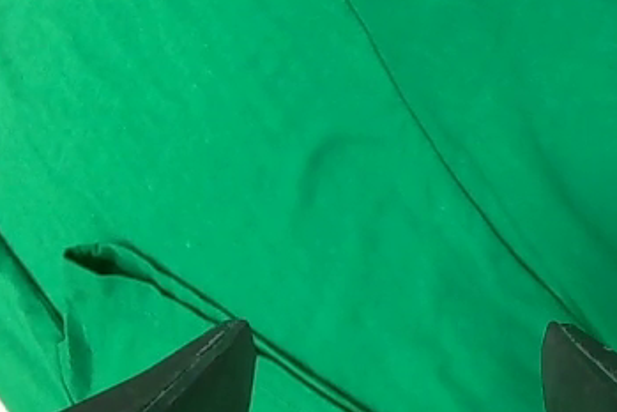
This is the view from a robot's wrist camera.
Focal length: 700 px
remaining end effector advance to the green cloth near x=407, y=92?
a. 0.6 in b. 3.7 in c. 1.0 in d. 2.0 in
b.
